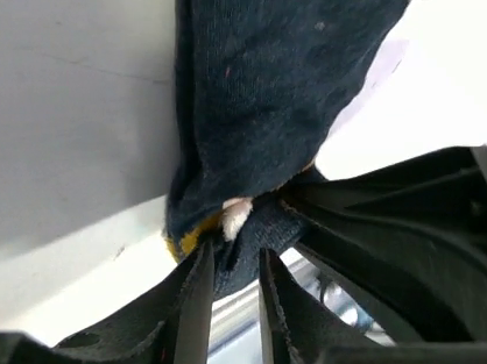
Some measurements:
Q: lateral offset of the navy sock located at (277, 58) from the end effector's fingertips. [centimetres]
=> 1.3 cm right, more or less.
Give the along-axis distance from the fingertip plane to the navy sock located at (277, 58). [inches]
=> Close to 1.3 in.
